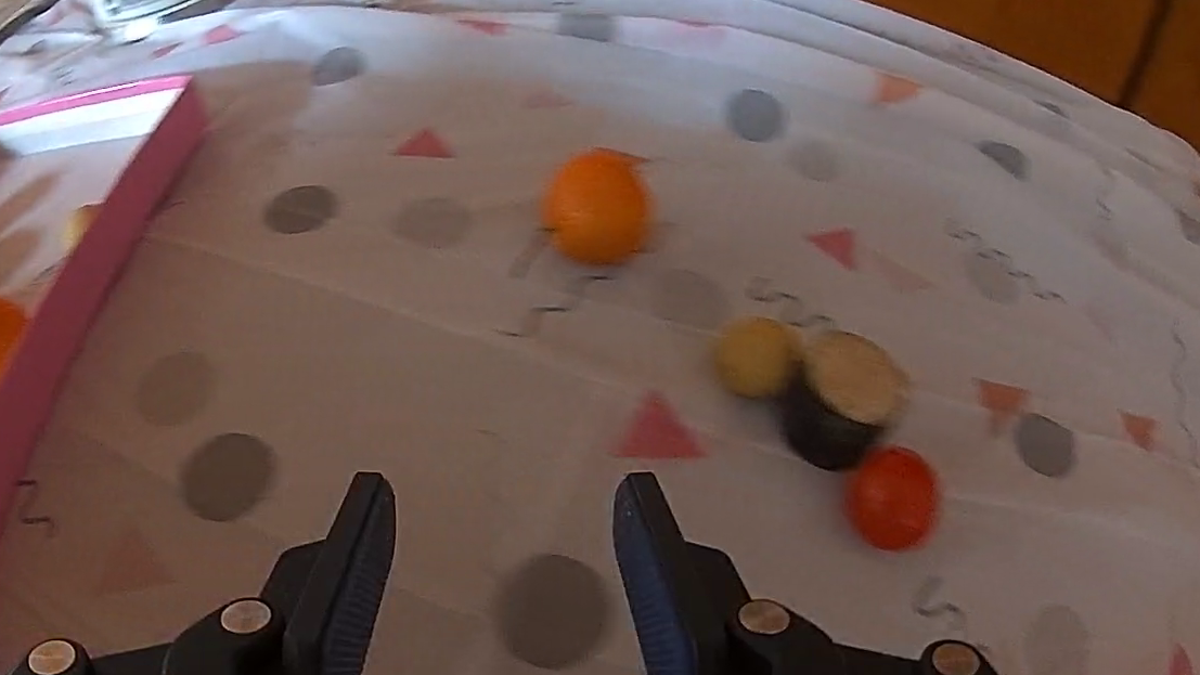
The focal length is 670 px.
After rotating this photo by 360 degrees, is the red tomato-like fruit at <893, 487> to the left or right of the orange at <598, 198>?
Answer: Right
If things can only be pushed rightward in the camera's view, which of the red tomato-like fruit at <893, 487> or the orange at <598, 198> should be pushed to widen the gap between them?
Answer: The red tomato-like fruit
